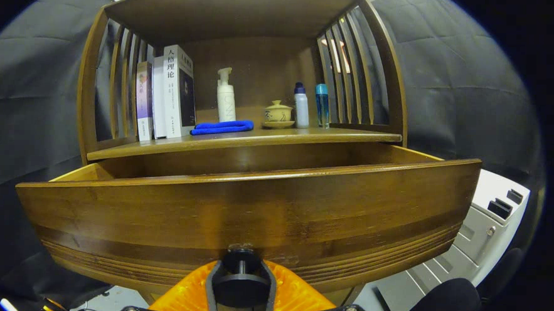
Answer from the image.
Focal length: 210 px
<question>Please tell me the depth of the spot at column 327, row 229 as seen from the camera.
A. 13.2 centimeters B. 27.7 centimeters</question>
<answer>A</answer>
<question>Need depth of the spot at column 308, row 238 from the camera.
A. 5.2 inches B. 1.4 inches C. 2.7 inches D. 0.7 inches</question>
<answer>A</answer>
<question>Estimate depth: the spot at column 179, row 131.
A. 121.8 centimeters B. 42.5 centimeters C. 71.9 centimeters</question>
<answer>B</answer>
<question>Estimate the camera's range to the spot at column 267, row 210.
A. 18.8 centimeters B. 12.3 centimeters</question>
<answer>B</answer>
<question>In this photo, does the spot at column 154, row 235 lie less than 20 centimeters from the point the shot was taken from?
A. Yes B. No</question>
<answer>A</answer>
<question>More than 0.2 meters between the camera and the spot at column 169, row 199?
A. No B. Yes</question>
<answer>A</answer>
